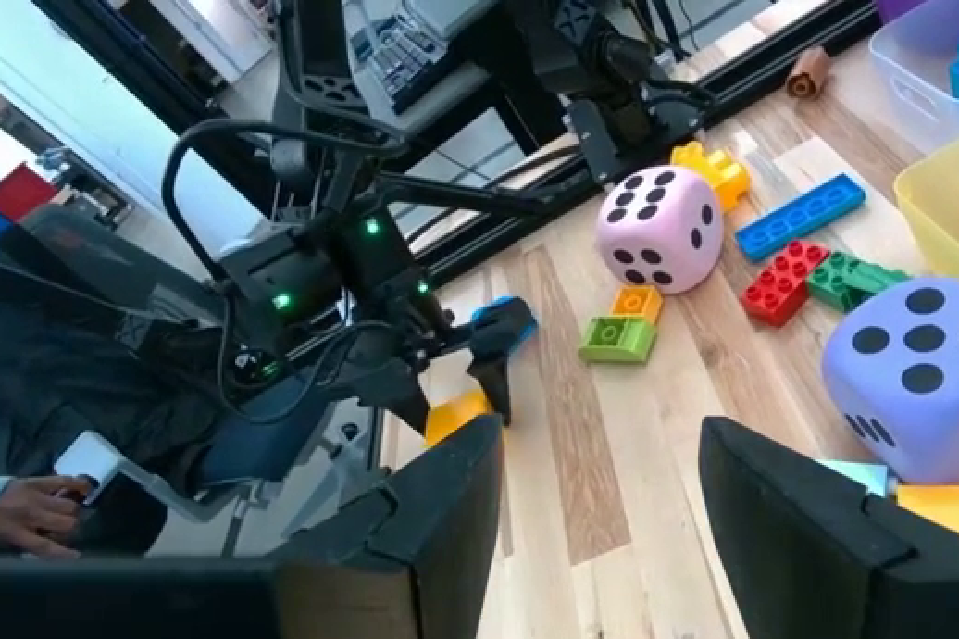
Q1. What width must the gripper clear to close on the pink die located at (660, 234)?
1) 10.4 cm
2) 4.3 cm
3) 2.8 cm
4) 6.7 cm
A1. 1) 10.4 cm

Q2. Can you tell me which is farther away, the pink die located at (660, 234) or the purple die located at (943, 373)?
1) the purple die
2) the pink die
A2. 2) the pink die

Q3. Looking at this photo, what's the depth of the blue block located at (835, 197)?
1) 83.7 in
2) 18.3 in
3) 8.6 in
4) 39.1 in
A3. 2) 18.3 in

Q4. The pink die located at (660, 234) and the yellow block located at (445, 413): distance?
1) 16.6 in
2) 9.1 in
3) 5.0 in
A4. 2) 9.1 in

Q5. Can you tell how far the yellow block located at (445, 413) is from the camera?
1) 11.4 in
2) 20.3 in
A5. 2) 20.3 in

